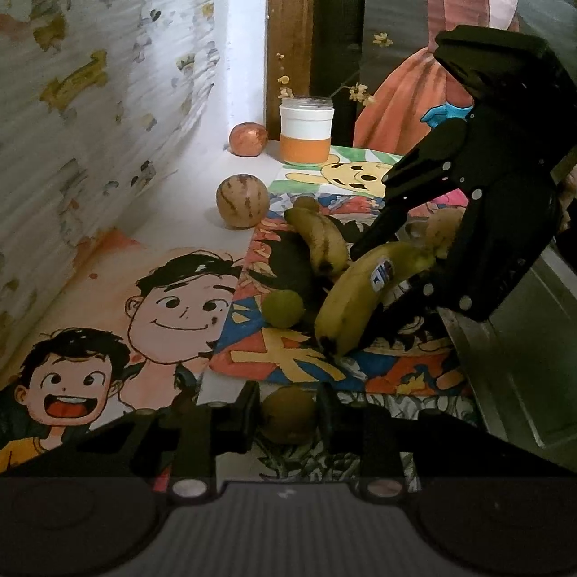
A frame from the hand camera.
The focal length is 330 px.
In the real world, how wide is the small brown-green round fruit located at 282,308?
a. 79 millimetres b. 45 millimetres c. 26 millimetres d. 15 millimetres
c. 26 millimetres
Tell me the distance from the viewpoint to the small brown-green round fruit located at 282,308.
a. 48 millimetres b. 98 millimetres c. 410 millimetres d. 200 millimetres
d. 200 millimetres
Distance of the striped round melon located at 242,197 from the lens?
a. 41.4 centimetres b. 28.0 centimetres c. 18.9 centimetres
b. 28.0 centimetres
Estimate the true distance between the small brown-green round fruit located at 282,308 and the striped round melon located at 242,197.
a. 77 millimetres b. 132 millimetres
b. 132 millimetres
